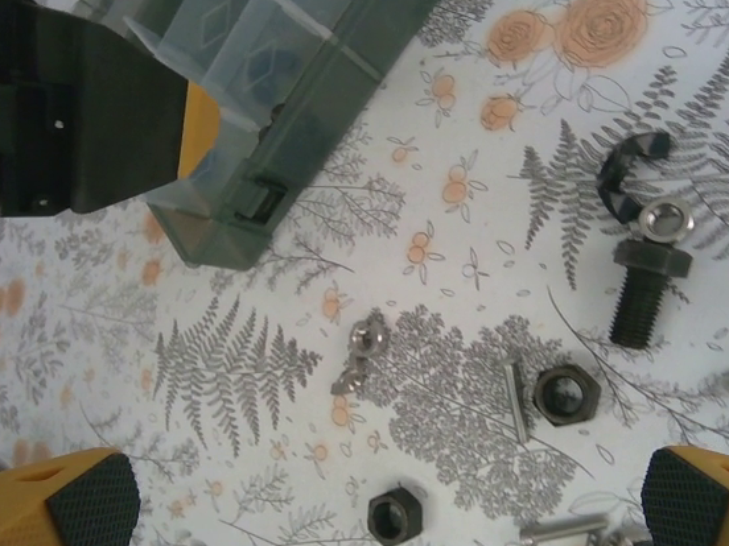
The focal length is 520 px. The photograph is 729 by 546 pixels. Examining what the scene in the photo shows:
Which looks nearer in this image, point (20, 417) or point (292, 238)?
point (292, 238)

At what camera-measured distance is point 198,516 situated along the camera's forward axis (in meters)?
0.334

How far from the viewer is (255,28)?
0.983 ft

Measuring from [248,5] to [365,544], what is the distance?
0.960 ft

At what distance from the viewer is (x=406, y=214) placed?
278mm

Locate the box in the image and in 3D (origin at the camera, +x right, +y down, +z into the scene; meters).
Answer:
(296, 115), at (-0.035, -0.083, 0.276)

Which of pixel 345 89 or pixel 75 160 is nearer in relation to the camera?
pixel 75 160

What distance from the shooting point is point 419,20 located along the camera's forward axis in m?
0.287

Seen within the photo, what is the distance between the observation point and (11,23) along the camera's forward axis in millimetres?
155

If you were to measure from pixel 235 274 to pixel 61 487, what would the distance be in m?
0.278

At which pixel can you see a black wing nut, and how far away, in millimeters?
(616,176), 204 millimeters

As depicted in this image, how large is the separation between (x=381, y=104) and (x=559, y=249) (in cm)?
13.7

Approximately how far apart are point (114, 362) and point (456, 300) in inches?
11.80

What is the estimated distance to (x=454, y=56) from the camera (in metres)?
0.277

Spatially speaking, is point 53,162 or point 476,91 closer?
point 53,162

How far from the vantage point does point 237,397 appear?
1.085 ft

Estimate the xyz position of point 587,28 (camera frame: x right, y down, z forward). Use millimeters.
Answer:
(103, -113, 236)

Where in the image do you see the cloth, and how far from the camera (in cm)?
(229, 365), 33.9 cm

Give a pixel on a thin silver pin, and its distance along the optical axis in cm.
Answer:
[517, 398], 22.1 cm

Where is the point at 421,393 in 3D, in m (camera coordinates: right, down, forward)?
(0.029, 0.060, 0.255)

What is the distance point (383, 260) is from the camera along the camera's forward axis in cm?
28.2
